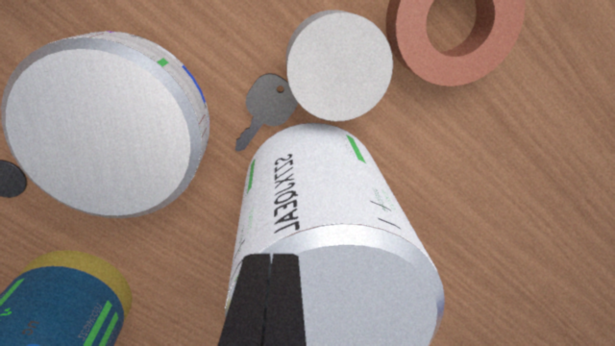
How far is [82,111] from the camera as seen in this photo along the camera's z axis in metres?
0.170

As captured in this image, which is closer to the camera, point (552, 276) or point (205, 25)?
point (205, 25)

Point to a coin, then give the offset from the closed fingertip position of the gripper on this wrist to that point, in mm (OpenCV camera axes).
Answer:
(12, 180), offset (-150, -19, 106)

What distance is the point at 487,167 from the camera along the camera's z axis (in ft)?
0.771

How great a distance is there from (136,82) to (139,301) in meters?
0.155

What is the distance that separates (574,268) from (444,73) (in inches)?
7.14

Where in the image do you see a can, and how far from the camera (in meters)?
[339,240], 0.117 meters

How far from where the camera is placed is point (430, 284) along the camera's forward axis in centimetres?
12.6

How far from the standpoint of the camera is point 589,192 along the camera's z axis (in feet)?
0.812

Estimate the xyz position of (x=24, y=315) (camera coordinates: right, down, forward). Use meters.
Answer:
(-0.135, 0.068, 0.190)

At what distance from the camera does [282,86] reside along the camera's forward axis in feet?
0.678

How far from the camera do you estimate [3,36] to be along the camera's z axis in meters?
0.187

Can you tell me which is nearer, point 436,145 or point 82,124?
point 82,124

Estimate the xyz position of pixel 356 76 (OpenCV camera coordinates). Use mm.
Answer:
(22, -43, 178)

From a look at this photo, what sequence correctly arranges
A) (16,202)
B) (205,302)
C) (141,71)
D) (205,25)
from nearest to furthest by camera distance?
(141,71) < (205,25) < (16,202) < (205,302)

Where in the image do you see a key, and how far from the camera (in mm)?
(266, 106), 206 mm

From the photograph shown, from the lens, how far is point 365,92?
0.181 metres

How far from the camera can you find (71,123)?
0.172 metres

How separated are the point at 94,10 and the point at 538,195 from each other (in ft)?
0.867

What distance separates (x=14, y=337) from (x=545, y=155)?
28.9cm

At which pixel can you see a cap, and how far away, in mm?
[338,64], 175 mm
